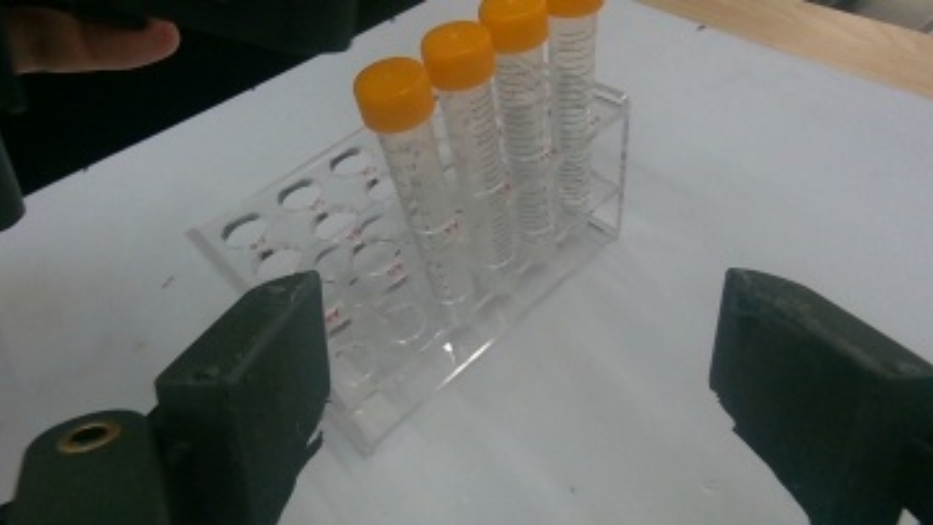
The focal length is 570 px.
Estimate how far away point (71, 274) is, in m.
0.31
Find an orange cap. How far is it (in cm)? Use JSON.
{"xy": [393, 97], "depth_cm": 14.8}
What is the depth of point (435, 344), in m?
0.22
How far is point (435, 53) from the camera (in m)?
0.16
